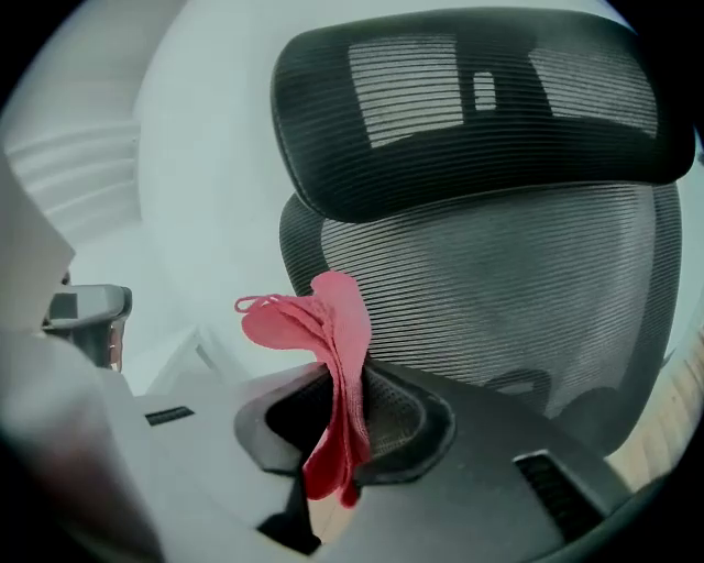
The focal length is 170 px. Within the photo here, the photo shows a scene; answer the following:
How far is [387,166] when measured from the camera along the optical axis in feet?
0.265

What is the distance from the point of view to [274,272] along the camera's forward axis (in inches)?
13.09

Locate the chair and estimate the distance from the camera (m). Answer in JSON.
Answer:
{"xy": [505, 275], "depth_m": 0.106}

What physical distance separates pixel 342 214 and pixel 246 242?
12.76 inches

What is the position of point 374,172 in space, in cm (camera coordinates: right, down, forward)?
(1.2, -5.9, 8.3)

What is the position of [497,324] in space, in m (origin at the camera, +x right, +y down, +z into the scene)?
(0.126, 0.041, 0.114)

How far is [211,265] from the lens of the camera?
42.7 centimetres

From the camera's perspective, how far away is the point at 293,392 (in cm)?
6.3

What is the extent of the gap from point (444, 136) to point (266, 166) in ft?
0.961

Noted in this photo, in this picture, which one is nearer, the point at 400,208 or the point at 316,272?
the point at 400,208

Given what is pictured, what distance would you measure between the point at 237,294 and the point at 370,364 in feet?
1.586

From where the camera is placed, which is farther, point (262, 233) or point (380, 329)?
point (262, 233)

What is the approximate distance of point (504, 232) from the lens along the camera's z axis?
0.328ft

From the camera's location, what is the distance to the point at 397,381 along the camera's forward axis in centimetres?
7.1

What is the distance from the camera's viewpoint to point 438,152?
7.4 centimetres

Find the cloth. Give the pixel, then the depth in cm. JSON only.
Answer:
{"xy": [331, 329], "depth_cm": 9.5}

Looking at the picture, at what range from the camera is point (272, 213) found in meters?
0.277

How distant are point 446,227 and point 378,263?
0.067m

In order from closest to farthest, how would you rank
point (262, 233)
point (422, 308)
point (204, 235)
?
point (422, 308), point (262, 233), point (204, 235)
